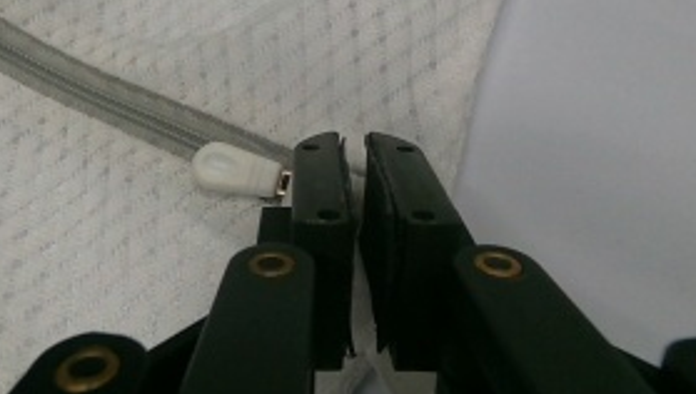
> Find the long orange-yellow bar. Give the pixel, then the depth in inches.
Not in view.
> Locate the white slider and estimate the distance from the camera (inches).
[233, 168], 4.1 inches
> Do you think point [195, 248] or point [540, 81] is closer to the camera?
point [195, 248]
> From the camera's point of view, is point [320, 245] more than 1 inch away?
Yes.
